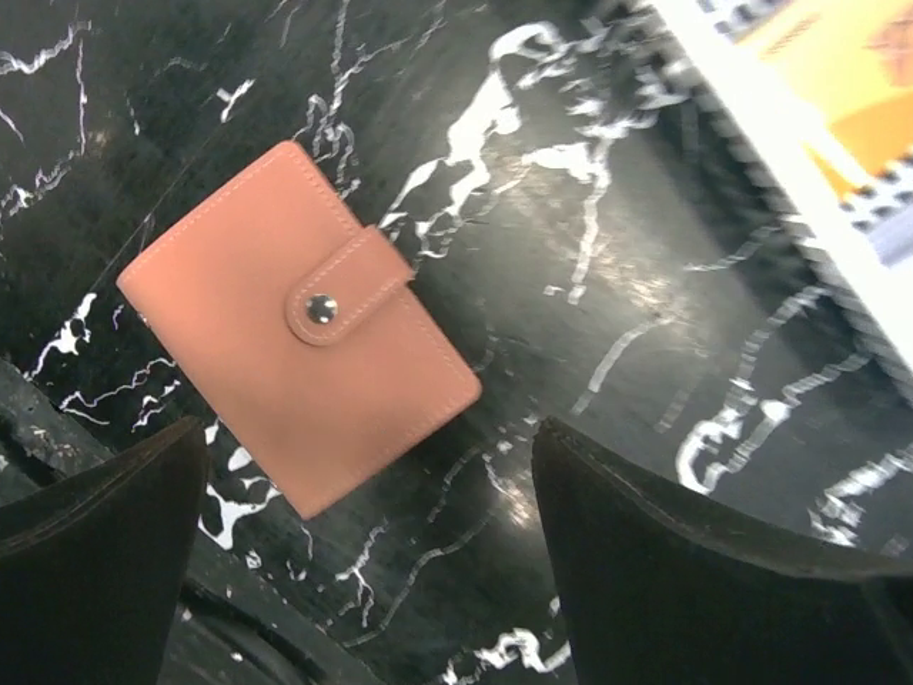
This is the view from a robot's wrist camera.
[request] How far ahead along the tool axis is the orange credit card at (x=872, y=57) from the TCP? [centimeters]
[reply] The orange credit card at (x=872, y=57) is 8.9 centimeters ahead.
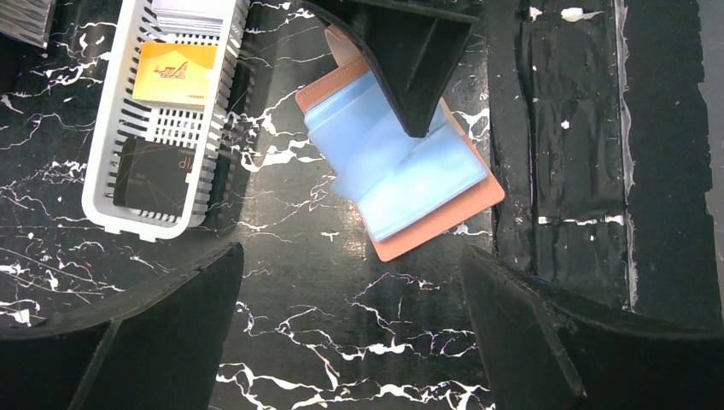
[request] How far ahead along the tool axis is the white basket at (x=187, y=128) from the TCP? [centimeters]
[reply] The white basket at (x=187, y=128) is 19.4 centimeters ahead.
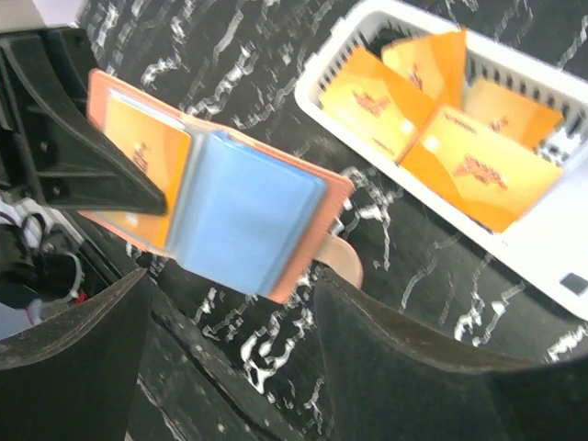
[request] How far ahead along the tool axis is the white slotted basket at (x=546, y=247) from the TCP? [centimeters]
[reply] The white slotted basket at (x=546, y=247) is 6.3 centimeters ahead.
